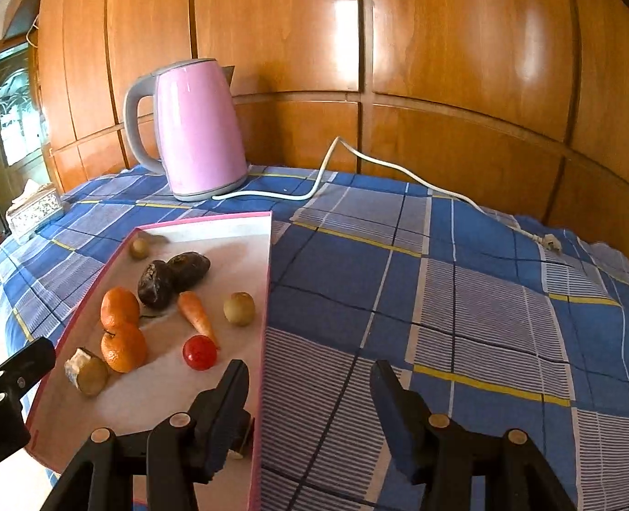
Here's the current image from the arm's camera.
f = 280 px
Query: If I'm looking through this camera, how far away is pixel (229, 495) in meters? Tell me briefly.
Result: Roughly 0.111 meters from the viewpoint.
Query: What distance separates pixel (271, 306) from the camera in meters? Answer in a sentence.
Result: It's roughly 0.248 meters from the lens.
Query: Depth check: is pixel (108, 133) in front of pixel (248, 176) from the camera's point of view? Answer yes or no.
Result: no
